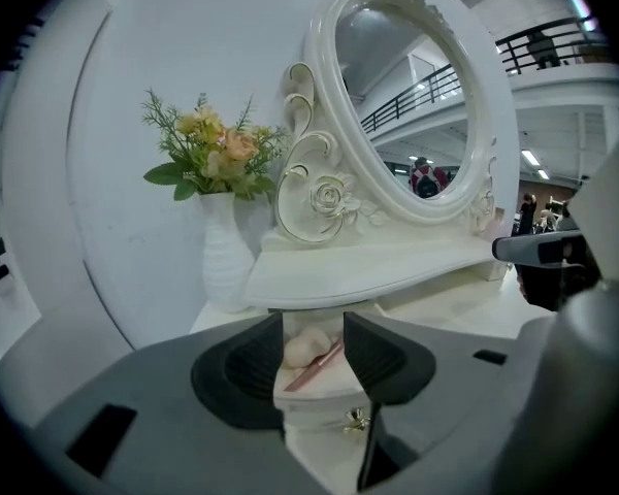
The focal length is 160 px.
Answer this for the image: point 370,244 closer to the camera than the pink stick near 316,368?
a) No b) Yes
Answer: a
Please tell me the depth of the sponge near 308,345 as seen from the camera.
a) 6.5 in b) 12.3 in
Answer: a
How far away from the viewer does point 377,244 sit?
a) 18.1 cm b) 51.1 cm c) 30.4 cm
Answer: c
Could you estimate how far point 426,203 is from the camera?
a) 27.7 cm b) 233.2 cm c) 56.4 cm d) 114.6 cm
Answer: a
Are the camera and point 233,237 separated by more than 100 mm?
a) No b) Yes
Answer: b
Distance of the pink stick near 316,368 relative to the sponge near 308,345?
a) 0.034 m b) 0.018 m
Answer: a
